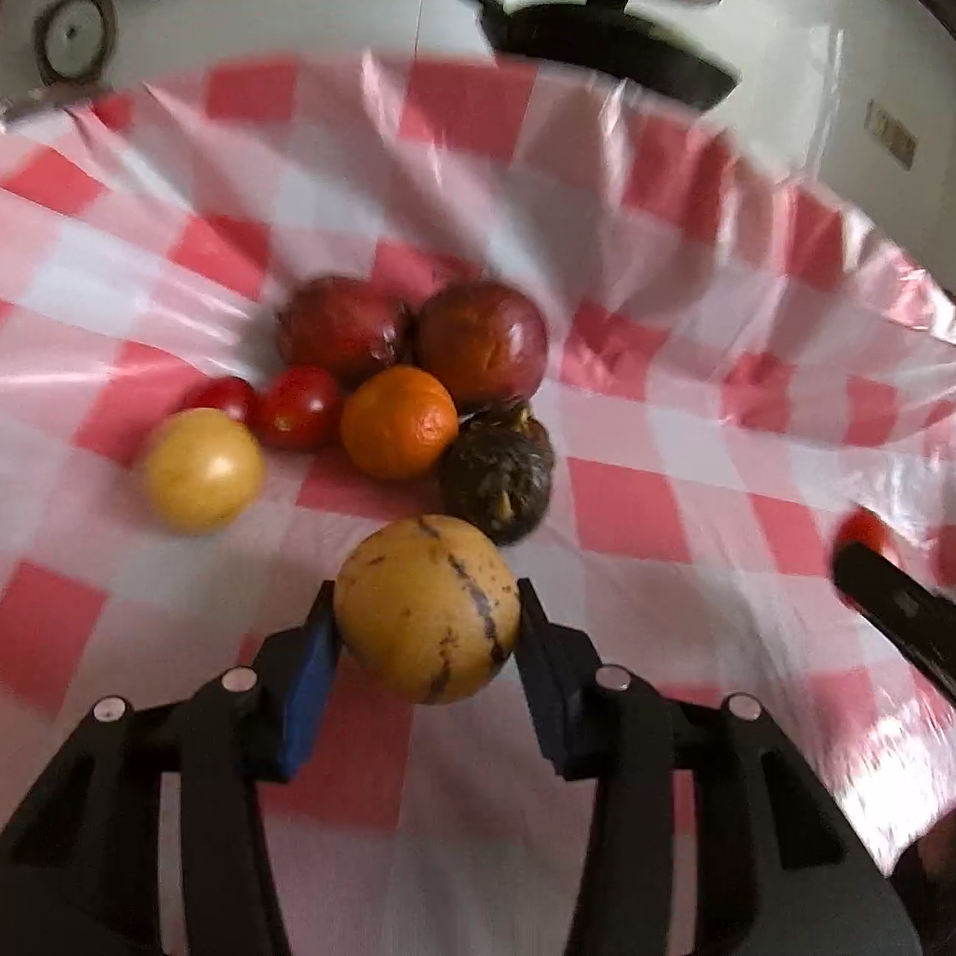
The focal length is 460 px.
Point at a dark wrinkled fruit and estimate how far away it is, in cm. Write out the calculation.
Position in the image: (496, 470)
Opposite edges: (456, 440), (550, 498)
Apparent size = sqrt((550 - 456)^2 + (498 - 440)^2) = 110 px
Actual size ≈ 4.1 cm
Distance from the camera = focal length * actual size / apparent size = 460 * 4.1 / 110 = 17.1 cm
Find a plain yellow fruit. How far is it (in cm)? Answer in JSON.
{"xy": [203, 470], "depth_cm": 13.7}
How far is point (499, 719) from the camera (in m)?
0.12
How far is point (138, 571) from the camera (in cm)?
14.4
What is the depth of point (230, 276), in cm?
21.0
